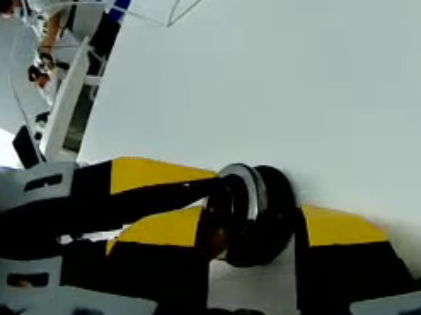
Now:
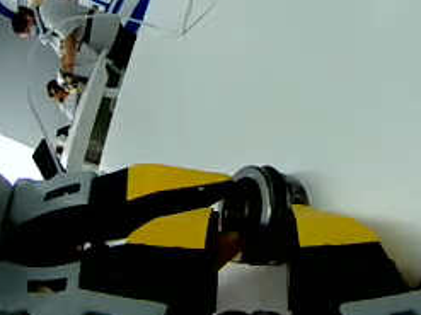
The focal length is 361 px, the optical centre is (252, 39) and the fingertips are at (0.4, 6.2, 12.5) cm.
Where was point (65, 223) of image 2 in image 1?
[46, 215]
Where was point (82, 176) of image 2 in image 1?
[64, 167]
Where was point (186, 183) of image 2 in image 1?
[172, 178]
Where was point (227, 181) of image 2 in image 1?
[213, 177]
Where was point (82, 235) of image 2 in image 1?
[63, 228]
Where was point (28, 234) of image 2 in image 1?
[7, 225]
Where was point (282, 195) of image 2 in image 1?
[271, 194]
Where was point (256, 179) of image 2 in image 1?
[243, 177]
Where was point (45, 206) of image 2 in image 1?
[25, 197]
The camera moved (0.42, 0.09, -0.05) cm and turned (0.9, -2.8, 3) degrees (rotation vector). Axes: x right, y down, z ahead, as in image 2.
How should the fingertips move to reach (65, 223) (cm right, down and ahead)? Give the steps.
Same point in image 1: (46, 215)
Lens distortion: too large to triangulate
Depth by eye ≈ 14.0 cm
Right of the camera ≈ -8.9 cm
Down from the camera ≈ 8.8 cm
Offset = (right, down, depth) - fingertips = (-8.9, 8.8, 14.0) - (0.4, 6.2, 12.5) = (-9.3, 2.6, 1.5) cm
If I closed now, would that point be between the fingertips? no
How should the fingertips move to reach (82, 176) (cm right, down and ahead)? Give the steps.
Same point in image 1: (64, 167)
Lens distortion: too large to triangulate
Depth by eye ≈ 15.9 cm
Right of the camera ≈ -8.6 cm
Down from the camera ≈ 6.9 cm
Offset = (right, down, depth) - fingertips = (-8.6, 6.9, 15.9) - (0.4, 6.2, 12.5) = (-9.0, 0.7, 3.4) cm
If I closed now, would that point be between the fingertips? no
